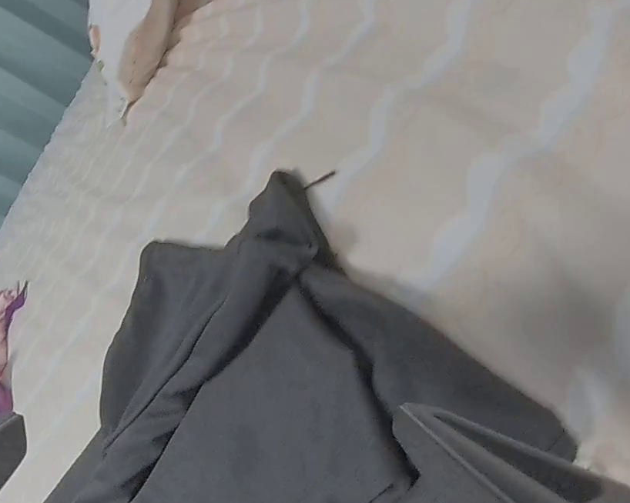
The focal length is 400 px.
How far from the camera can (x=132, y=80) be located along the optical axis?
0.485m

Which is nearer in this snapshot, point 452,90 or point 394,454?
point 394,454

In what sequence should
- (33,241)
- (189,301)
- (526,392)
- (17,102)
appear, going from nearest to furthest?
(526,392) → (189,301) → (33,241) → (17,102)

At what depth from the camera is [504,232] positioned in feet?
0.521

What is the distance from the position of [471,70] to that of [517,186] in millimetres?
74

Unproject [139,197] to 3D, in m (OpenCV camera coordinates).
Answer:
(-0.181, -0.056, 0.385)

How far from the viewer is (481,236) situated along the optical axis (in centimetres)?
16.6

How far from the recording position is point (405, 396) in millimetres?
149

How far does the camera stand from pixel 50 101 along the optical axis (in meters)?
1.231

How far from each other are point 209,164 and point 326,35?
0.141m

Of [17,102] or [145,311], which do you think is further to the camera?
[17,102]

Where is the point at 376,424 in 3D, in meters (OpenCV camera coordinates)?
(0.025, 0.064, 0.148)

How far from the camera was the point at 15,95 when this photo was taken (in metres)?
1.140

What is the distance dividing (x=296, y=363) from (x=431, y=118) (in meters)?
0.137

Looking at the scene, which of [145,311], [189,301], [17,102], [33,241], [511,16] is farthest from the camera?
[17,102]

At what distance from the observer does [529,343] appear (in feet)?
0.461

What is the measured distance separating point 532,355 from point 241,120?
268 millimetres

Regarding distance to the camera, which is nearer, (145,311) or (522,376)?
(522,376)

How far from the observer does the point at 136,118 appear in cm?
48.2

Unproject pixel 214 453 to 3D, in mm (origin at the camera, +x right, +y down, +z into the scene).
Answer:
(-47, 105, 190)

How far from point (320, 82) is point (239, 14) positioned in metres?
0.210

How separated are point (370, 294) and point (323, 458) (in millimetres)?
70

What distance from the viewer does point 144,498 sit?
19.6cm
